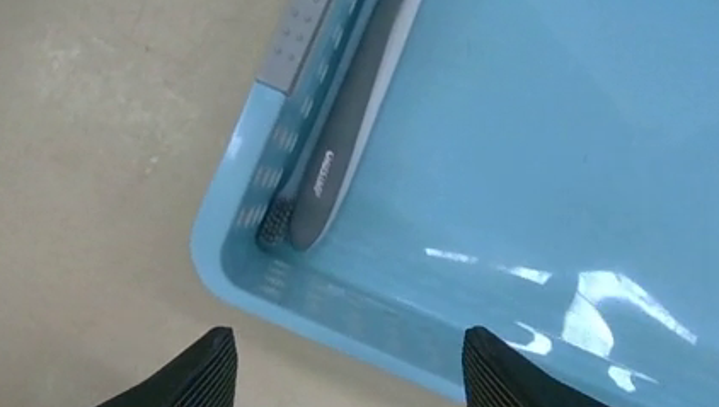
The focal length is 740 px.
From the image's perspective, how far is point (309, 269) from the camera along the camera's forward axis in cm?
30.4

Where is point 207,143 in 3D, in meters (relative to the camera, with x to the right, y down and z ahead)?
(-0.063, -0.025, 0.306)

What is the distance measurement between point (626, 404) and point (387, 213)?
0.423ft

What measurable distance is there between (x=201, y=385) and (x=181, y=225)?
204 mm

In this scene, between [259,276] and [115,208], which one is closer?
[259,276]

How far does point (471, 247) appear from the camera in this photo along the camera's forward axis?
0.310 metres

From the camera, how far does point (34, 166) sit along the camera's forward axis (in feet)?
0.996

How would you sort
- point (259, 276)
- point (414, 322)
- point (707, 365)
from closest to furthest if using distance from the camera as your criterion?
point (259, 276)
point (414, 322)
point (707, 365)

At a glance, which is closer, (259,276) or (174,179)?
(259,276)

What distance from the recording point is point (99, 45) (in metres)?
0.303

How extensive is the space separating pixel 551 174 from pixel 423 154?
0.055 meters

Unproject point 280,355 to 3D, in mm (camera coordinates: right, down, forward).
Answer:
(-33, 62, 311)

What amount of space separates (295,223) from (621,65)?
15.2cm

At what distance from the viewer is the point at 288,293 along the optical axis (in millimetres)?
250

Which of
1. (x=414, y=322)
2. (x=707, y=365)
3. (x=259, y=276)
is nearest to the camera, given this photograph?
(x=259, y=276)

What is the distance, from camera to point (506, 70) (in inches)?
12.11

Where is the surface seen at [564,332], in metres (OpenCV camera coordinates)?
(0.086, 0.054, 0.313)

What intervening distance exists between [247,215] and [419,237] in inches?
3.45

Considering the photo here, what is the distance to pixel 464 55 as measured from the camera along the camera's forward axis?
12.07 inches

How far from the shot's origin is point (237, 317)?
310 millimetres

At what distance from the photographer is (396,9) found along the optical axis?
0.294 m

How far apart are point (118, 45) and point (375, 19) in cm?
10.7

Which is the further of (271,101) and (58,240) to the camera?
(58,240)
